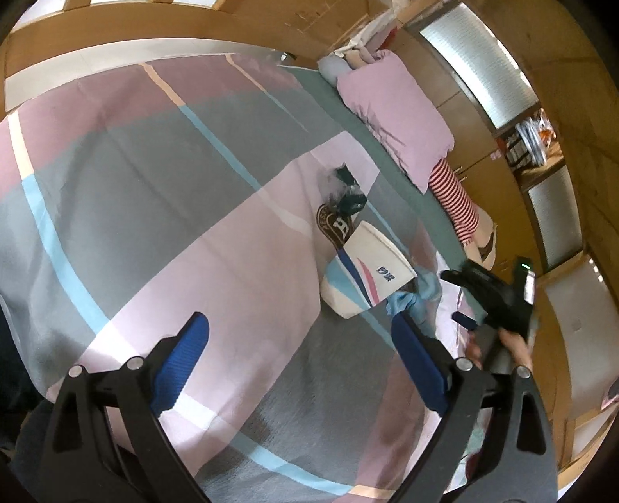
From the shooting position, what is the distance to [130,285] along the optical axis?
0.133 metres

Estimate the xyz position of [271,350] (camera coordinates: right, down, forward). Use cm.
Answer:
(-3.1, 8.3, 18.7)

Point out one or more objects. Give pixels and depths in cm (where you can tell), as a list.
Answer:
- pink pillow (395, 118): 67.8 cm
- white bag (367, 275)
- small dark wrapper (348, 197): 30.0 cm
- quilt (215, 216): 20.6 cm
- crumpled light blue cloth (418, 299): 35.0 cm
- green sheet (391, 169): 63.7 cm

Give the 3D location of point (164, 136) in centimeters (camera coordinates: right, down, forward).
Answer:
(-15.0, -12.0, 19.6)

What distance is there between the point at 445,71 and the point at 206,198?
138.9 cm

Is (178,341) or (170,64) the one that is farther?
(170,64)

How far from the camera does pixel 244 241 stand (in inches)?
8.53

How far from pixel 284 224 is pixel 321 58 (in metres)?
0.833

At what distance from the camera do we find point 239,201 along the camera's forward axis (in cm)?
23.2

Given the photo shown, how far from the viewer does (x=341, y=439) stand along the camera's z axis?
185 millimetres

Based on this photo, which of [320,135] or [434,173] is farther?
[434,173]

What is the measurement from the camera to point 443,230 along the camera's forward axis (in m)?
0.794

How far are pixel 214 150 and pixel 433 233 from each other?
0.655 metres

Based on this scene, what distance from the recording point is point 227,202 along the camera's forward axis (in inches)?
8.71

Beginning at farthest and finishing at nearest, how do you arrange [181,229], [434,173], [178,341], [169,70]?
[434,173] > [169,70] > [181,229] > [178,341]

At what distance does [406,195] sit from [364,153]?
189mm

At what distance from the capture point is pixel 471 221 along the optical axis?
94.3cm

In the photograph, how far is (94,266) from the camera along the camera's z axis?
11.7 cm
